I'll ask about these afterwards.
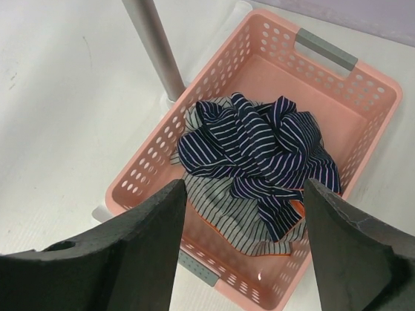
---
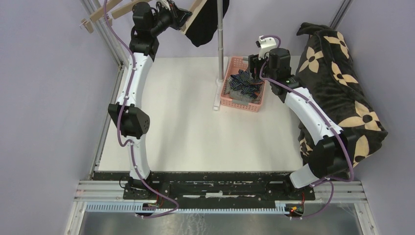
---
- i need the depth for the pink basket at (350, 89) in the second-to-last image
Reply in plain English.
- 38.9 centimetres or so.
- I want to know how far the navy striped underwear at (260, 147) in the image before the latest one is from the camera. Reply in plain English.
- Its depth is about 28.4 centimetres.
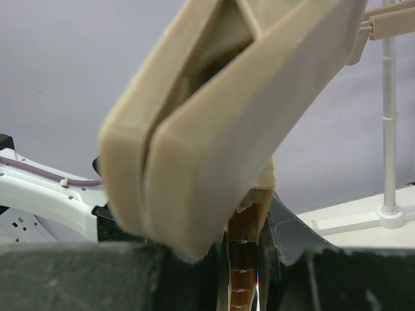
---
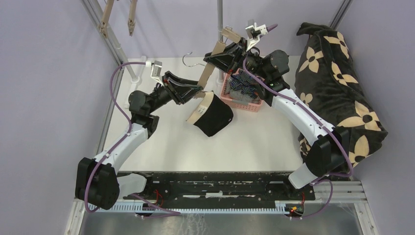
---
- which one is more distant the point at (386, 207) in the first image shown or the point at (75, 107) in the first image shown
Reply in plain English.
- I'd go with the point at (75, 107) in the first image shown.
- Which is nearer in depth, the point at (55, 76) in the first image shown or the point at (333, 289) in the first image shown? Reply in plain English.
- The point at (333, 289) in the first image shown is nearer.
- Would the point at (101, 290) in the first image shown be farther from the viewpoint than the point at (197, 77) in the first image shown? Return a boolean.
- false
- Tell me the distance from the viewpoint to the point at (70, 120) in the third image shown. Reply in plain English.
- Approximately 76.9 centimetres.
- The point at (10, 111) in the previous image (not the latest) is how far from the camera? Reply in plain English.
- Somewhere near 76.7 centimetres.
